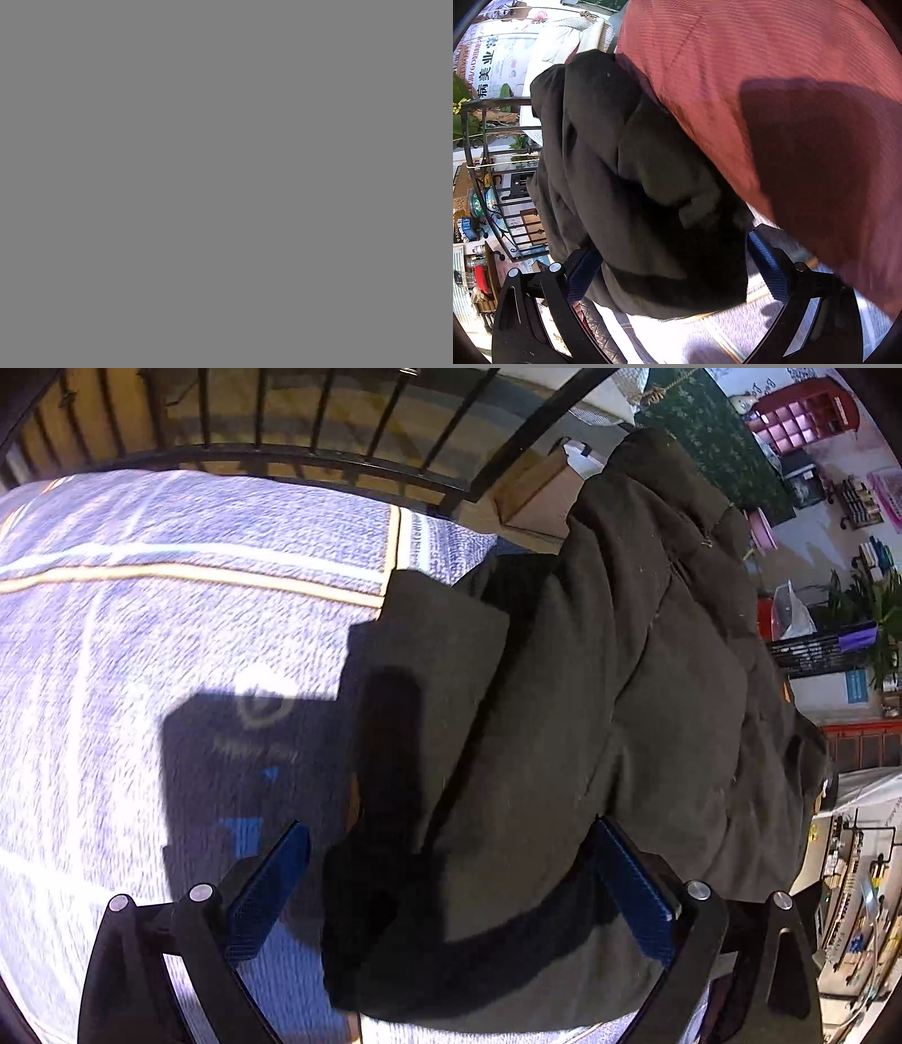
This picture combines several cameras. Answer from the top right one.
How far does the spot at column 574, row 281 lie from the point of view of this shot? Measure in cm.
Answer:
It's roughly 6.7 cm from the lens.
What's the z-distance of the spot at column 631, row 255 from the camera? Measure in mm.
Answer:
I'd estimate 96 mm.
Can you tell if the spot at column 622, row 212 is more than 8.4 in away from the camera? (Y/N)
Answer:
N
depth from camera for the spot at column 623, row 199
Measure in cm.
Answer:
Looks like 9.8 cm.
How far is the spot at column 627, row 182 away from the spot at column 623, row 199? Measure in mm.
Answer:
approx 11 mm
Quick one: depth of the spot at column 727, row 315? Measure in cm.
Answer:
14.1 cm, roughly.
